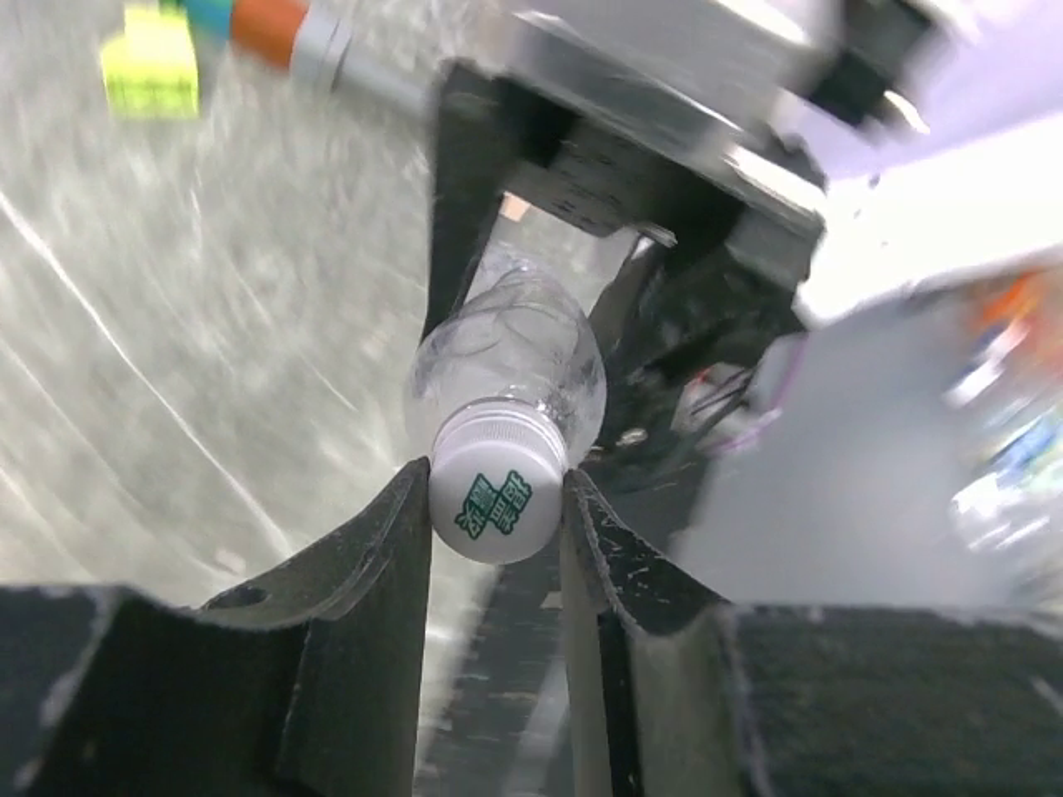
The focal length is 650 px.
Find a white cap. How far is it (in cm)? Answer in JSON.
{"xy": [500, 457], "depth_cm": 13.6}
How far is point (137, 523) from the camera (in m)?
0.322
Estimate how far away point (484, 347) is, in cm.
17.5
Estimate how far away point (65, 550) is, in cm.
30.6
